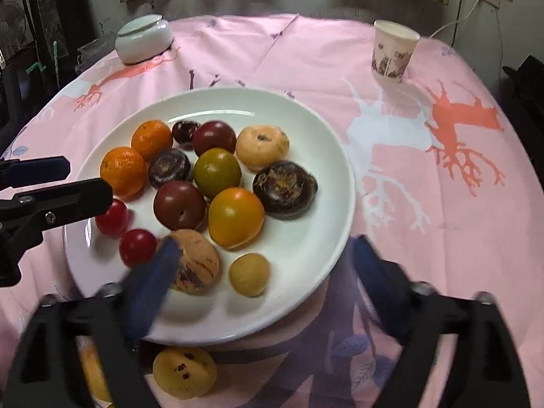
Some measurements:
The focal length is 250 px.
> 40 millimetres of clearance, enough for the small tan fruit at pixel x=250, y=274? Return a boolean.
true
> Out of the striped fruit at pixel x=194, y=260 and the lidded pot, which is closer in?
The striped fruit is closer to the camera.
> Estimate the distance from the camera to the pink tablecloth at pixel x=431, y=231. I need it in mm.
The depth is 170 millimetres.
